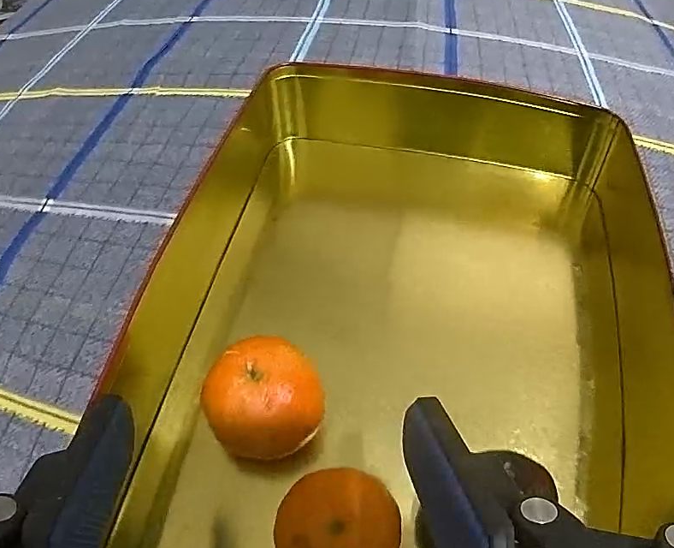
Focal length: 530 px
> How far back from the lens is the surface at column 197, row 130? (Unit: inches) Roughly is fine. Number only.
11
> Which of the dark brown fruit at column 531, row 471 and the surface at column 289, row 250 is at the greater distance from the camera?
surface at column 289, row 250
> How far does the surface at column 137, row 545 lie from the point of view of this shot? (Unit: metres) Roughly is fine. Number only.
0.15
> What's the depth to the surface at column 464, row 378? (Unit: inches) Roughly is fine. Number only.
8
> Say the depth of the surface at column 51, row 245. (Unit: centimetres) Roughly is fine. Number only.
24
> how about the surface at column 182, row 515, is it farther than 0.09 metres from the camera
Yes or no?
Yes.
